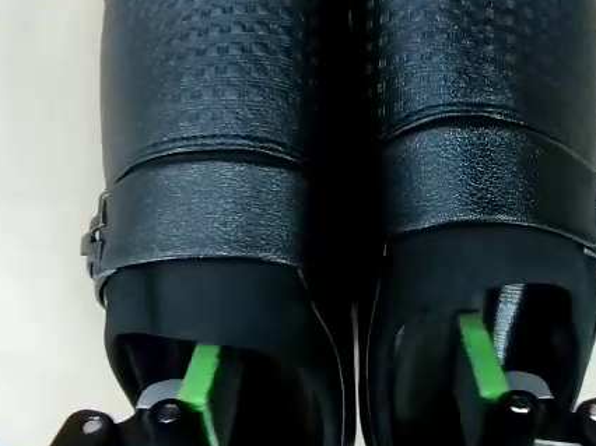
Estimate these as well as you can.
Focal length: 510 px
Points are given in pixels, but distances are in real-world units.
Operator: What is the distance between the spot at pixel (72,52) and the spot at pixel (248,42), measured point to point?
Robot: roughly 10.7 centimeters
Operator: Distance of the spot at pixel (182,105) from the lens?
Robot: 11.8 centimeters or so.
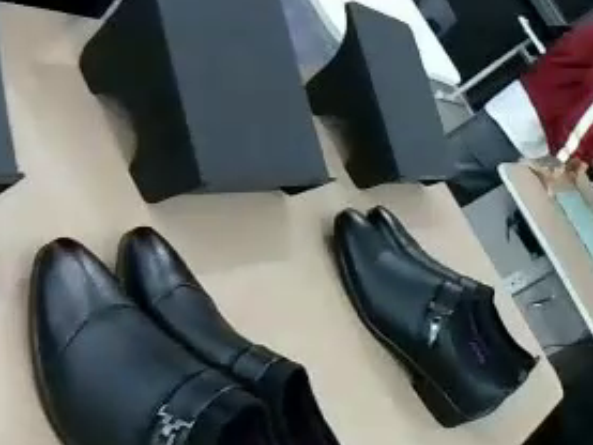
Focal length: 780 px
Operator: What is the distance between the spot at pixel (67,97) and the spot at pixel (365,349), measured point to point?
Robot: roughly 38.1 centimeters
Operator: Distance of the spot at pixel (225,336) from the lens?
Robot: 53.0 centimeters or so.
